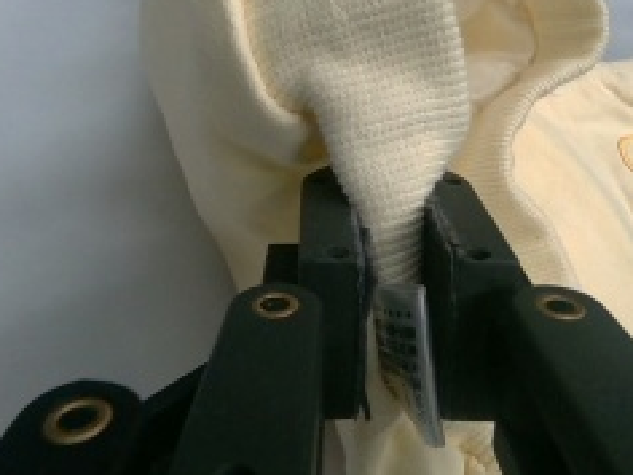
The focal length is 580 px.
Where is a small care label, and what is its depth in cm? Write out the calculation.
Location: (403, 360)
Edges: (396, 283), (413, 421)
Size in pixels = √((413 − 396)² + (421 − 283)²) = 139 px
Actual size ≈ 2.1 cm
Depth = focal length × actual size / size in pixels = 580 × 2.1 / 139 = 8.8 cm
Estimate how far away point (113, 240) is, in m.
0.158
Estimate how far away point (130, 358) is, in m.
0.142
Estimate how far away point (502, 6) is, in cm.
16.3
